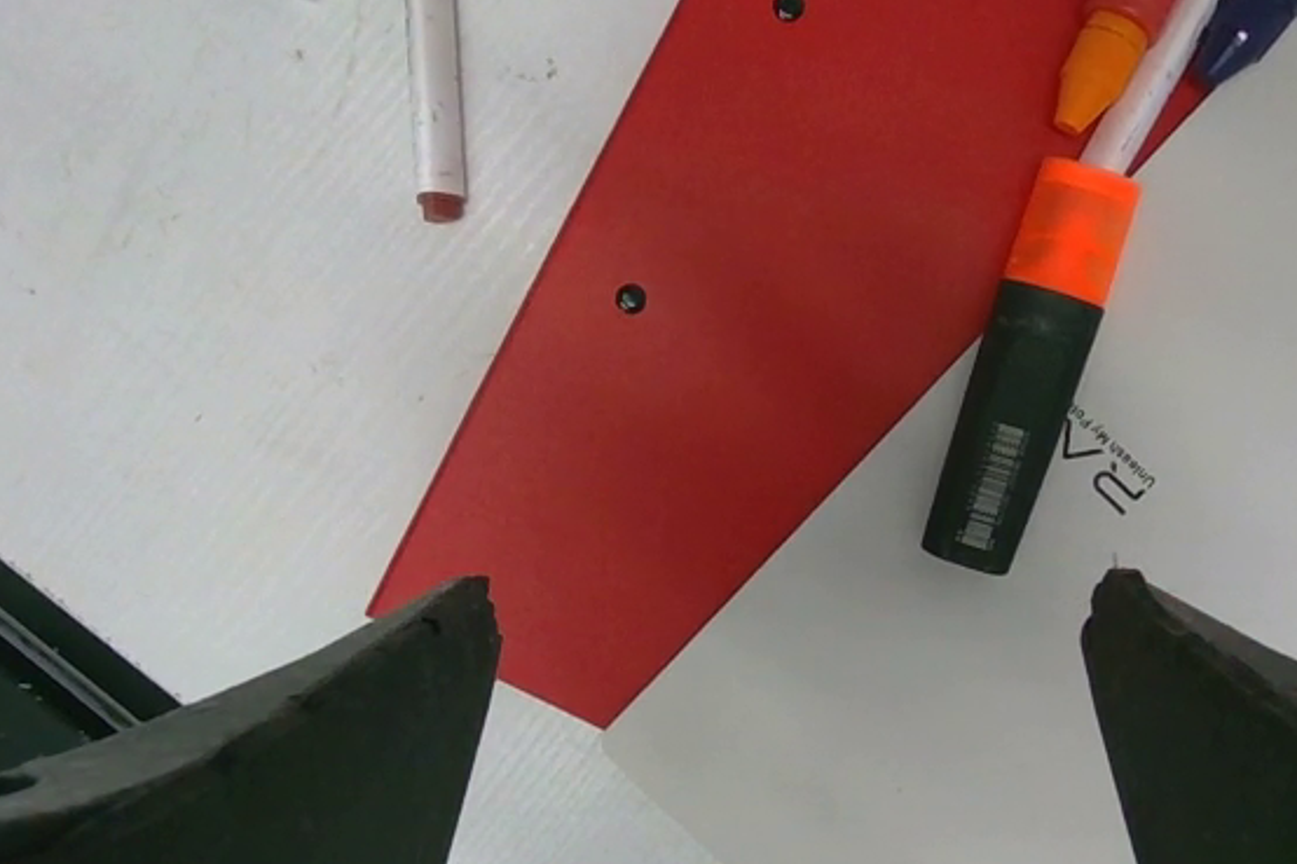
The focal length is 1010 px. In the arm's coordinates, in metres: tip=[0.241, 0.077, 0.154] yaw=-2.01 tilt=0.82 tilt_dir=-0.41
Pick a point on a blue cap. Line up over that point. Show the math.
Blue cap: at (1260, 5)
Where the gripper would land: (808, 512)
Gap right in the picture ≈ 0.113 m
Gap up in the picture ≈ 0.127 m
Picture right, in the arm's axes = (cos(yaw), sin(yaw)) = (cos(-2.01), sin(-2.01)) = (-0.425, -0.905)
Picture up, in the arm's axes = (-sin(yaw), cos(yaw)) = (0.905, -0.425)
Move = gap right × picture right + gap up × picture up = 0.113 × (-0.425, -0.905) + 0.127 × (0.905, -0.425) = (0.067, -0.156) m
New position = tip + move = (0.241, 0.077) + (0.067, -0.156) = (0.308, -0.079) m
Distance to move = √(0.067² + (-0.156)²) = 0.170 m
Already lined up (within 0.02 m)? 0.170 ≥ 0.02, so no
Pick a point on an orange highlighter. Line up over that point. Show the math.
Orange highlighter: at (1075, 223)
Where the gripper would land: (808, 512)
Gap right in the picture ≈ 0.067 m
Gap up in the picture ≈ 0.074 m
Picture right, in the arm's axes = (cos(yaw), sin(yaw)) = (cos(-2.01), sin(-2.01)) = (-0.425, -0.905)
Picture up, in the arm's axes = (-sin(yaw), cos(yaw)) = (0.905, -0.425)
Move = gap right × picture right + gap up × picture up = 0.067 × (-0.425, -0.905) + 0.074 × (0.905, -0.425) = (0.038, -0.092) m
New position = tip + move = (0.241, 0.077) + (0.038, -0.092) = (0.279, -0.015) m
Distance to move = √(0.038² + (-0.092)²) = 0.100 m
Already lined up (within 0.02 m)? 0.100 ≥ 0.02, so no
